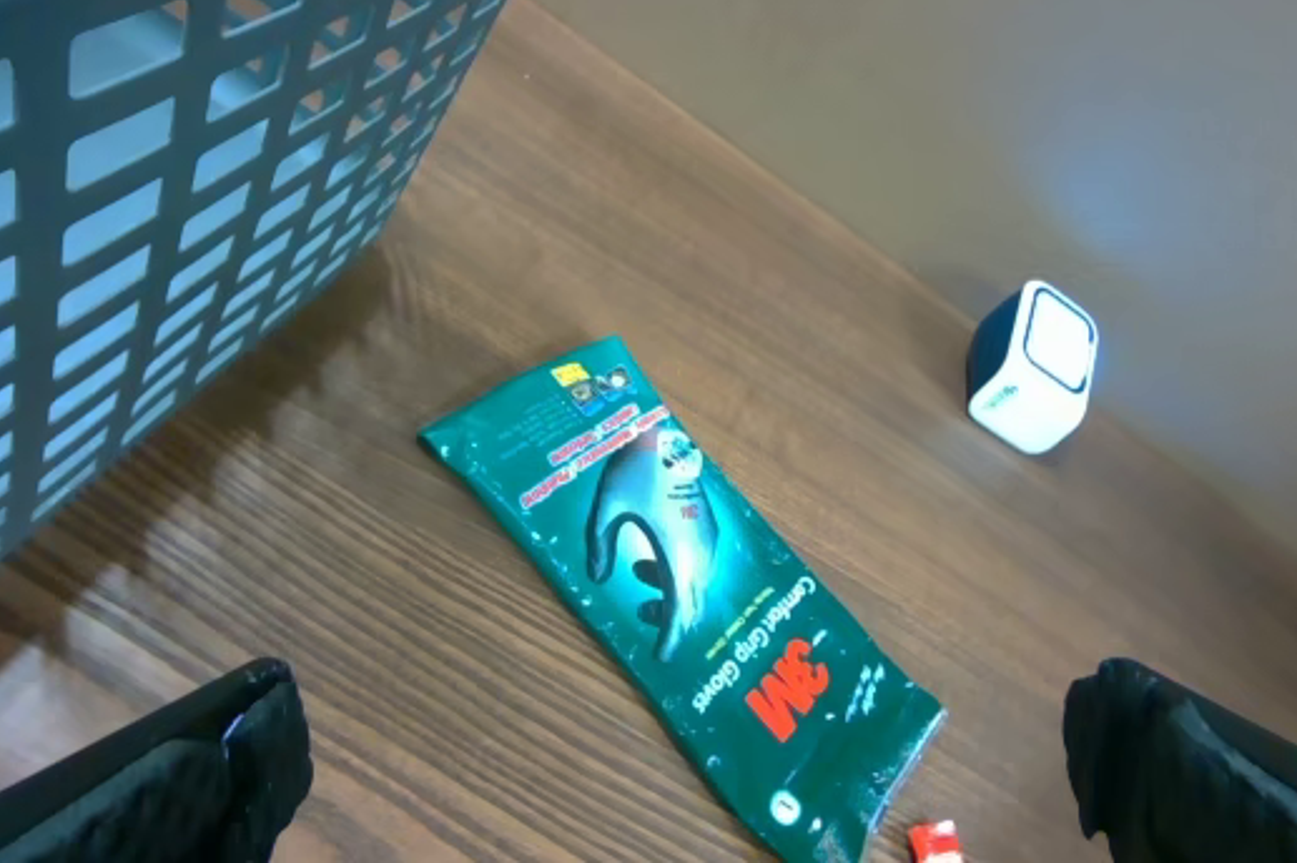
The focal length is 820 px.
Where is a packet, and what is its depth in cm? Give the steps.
Position in the image: (801, 721)
Endpoints: (507, 384), (882, 809)
Span in pixels = sqrt((882 - 507)^2 + (809 - 384)^2) = 567 px
Physical span ≈ 29.1 cm
Distance = focal length * physical span / span in pixels = 820 * 29.1 / 567 = 42.1 cm
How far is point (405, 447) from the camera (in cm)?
39.5
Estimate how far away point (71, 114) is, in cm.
15.2
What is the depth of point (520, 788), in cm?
33.4
